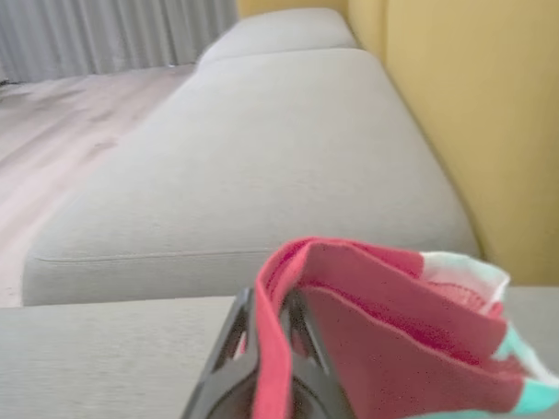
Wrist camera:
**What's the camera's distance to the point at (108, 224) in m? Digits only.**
0.557

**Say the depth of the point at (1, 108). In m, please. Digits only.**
2.873

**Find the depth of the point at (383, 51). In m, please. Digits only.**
1.423

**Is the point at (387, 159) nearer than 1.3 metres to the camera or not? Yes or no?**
yes

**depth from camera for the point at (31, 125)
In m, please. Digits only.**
2.425

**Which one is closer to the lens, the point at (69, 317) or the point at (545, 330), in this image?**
point at (545, 330)

